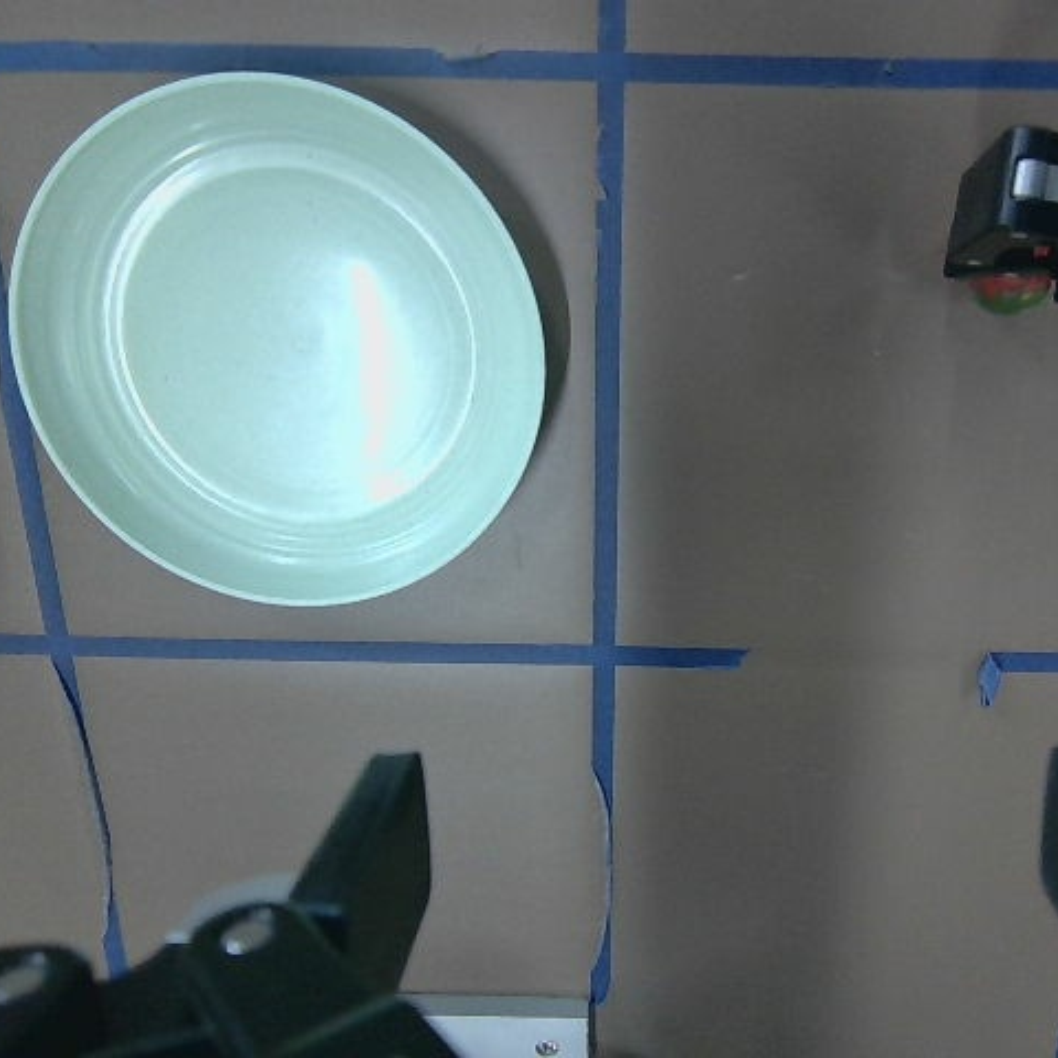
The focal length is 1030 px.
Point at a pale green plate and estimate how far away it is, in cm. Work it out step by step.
Location: (276, 331)
Endpoints: (14, 338), (541, 338)
Apparent size = 541 - 14 = 527 px
Physical size ~ 19.7 cm
Distance = focal length * physical size / apparent size = 1030 * 19.7 / 527 = 38.5 cm
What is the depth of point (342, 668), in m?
0.456
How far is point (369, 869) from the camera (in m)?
0.116
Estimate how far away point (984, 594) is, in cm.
44.4
